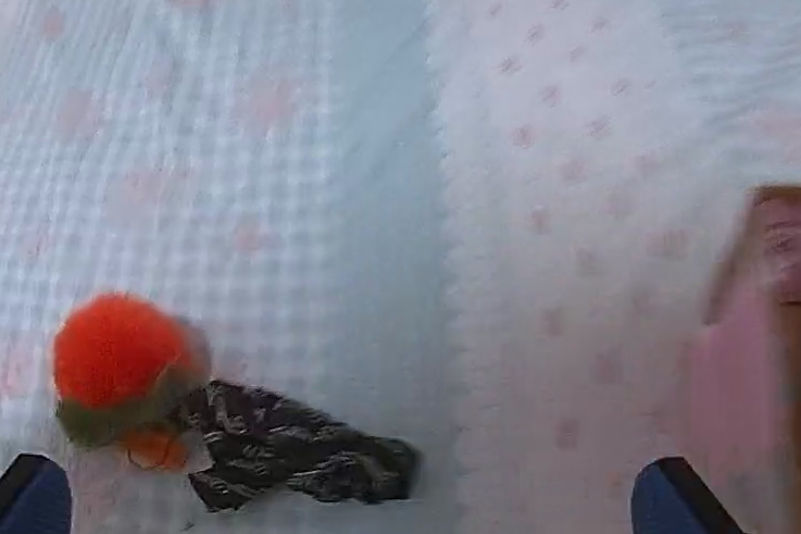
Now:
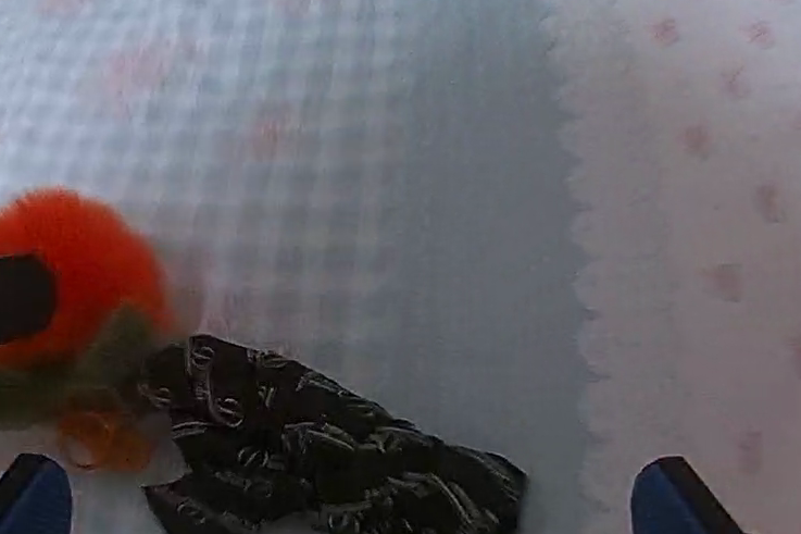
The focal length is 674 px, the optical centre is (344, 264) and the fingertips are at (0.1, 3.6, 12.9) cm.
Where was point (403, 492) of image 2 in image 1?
[339, 463]
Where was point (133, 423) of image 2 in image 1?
[177, 437]
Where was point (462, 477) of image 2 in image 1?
[374, 453]
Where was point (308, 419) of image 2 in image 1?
[283, 424]
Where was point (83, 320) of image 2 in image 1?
[144, 377]
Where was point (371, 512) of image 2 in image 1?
[320, 476]
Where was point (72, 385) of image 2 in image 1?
[139, 418]
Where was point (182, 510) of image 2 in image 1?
[213, 486]
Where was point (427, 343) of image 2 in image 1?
[356, 373]
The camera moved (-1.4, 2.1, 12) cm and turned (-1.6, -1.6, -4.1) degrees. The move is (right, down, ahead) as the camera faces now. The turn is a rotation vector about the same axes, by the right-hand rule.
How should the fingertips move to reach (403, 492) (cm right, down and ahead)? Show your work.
Match in image 1: (339, 463)
Lens distortion: too large to triangulate
Estimated depth: about 16.0 cm
Right of the camera: about 1.5 cm
Down from the camera: about 5.6 cm
Offset = (right, down, depth) - fingertips = (1.5, 5.6, 16.0) - (0.1, 3.6, 12.9) = (1.4, 2.0, 3.1) cm
Between the fingers? no
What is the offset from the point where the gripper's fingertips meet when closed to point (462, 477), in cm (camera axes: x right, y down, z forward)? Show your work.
Match in image 1: (374, 453)
Lens distortion: too large to triangulate
Estimated depth: about 16.2 cm
Right of the camera: about 3.0 cm
Down from the camera: about 5.4 cm
Offset = (right, down, depth) - fingertips = (3.0, 5.4, 16.2) - (0.1, 3.6, 12.9) = (2.9, 1.8, 3.3) cm
Between the fingers? no
